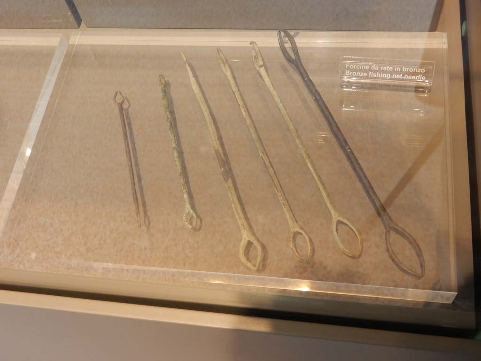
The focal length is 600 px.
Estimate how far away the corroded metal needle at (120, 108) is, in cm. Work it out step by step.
Edge pixels: (116, 91), (141, 223)
True size across the view ≈ 9.7 cm
Apparent size = √((141 - 116)² + (223 - 91)²) = 134 px
Distance = focal length × true size / apparent size = 600 × 9.7 / 134 = 43.4 cm
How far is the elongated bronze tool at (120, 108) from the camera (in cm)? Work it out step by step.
Edge pixels: (116, 91), (141, 223)
True size across the view ≈ 9.7 cm
Apparent size = √((141 - 116)² + (223 - 91)²) = 134 px
Distance = focal length × true size / apparent size = 600 × 9.7 / 134 = 43.4 cm
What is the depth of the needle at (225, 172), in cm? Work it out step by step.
Edge pixels: (184, 54), (246, 267)
True size across the view ≈ 15.8 cm
Apparent size = √((246 - 184)² + (267 - 54)²) = 222 px
Distance = focal length × true size / apparent size = 600 × 15.8 / 222 = 42.7 cm
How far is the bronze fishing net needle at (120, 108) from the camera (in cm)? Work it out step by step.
Edge pixels: (116, 91), (141, 223)
True size across the view ≈ 9.8 cm
Apparent size = √((141 - 116)² + (223 - 91)²) = 134 px
Distance = focal length × true size / apparent size = 600 × 9.8 / 134 = 43.9 cm
